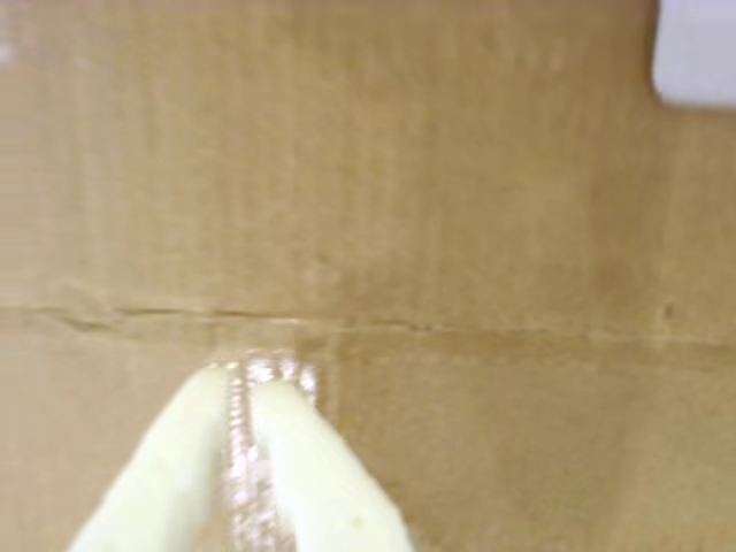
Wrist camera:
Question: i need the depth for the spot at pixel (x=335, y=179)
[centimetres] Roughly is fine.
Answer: 15 cm

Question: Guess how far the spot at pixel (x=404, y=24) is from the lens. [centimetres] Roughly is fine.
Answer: 15 cm

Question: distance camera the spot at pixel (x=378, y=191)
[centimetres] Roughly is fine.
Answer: 16 cm

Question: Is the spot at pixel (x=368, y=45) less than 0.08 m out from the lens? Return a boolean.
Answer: False

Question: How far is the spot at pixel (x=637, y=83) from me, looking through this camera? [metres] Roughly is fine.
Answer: 0.15 m

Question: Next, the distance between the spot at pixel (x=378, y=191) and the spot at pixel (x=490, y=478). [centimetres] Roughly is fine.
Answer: 6 cm

